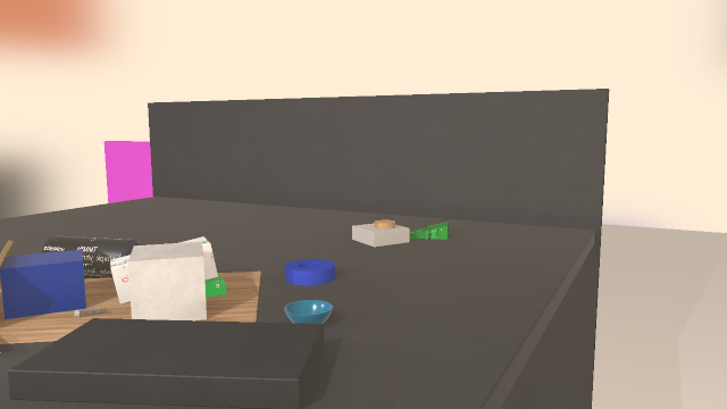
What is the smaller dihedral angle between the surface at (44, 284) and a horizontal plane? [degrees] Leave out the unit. 90
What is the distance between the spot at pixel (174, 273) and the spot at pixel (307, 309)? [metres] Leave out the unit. 0.147
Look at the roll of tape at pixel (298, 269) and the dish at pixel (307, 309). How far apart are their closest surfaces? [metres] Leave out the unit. 0.116
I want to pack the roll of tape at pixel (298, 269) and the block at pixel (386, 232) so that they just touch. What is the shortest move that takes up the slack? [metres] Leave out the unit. 0.184
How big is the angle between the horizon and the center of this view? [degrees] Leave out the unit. 8
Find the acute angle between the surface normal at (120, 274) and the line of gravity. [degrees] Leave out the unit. 90
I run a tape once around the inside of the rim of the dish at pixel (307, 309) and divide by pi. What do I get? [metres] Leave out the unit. 0.049
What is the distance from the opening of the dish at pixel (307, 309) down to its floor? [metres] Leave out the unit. 0.014
